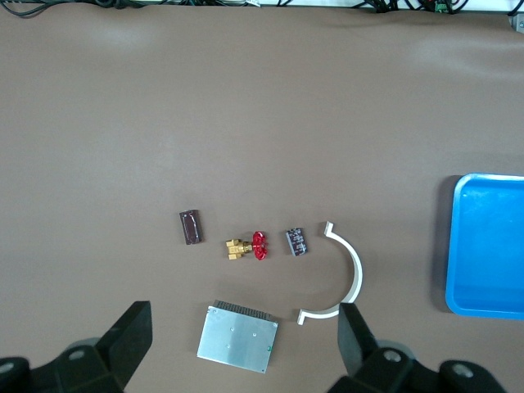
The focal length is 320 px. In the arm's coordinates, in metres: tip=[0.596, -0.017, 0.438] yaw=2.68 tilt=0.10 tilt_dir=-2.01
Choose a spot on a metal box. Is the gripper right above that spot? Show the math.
Metal box: at (239, 333)
Spot straight below the gripper: (260, 236)
Error right in the picture ≈ -0.039 m
Error up in the picture ≈ -0.175 m
Picture right, in the arm's axes = (cos(yaw), sin(yaw)) = (cos(2.68), sin(2.68)) = (-0.895, 0.445)
Picture up, in the arm's axes = (-sin(yaw), cos(yaw)) = (-0.445, -0.895)
Move = error right * picture right + error up * picture up = -0.039 * (-0.895, 0.445) + (-0.175) * (-0.445, -0.895) = (0.113, 0.139) m
New position = tip + move = (0.596, -0.017) + (0.113, 0.139) = (0.709, 0.122) m
Length of the move = sqrt(0.113^2 + 0.139^2) = 0.179 m
Lined up (within 0.02 m)? 0.179 >= 0.02, so no
